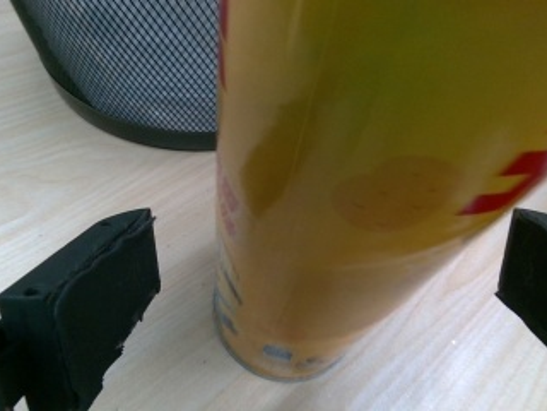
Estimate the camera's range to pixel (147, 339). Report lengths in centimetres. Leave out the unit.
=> 16.1
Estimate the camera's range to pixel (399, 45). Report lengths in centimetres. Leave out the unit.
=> 4.0
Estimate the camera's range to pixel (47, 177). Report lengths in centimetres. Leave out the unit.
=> 20.1
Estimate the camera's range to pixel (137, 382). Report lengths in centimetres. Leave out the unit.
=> 15.2
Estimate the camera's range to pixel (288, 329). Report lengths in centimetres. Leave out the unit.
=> 10.9
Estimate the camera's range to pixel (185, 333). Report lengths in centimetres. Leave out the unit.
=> 16.5
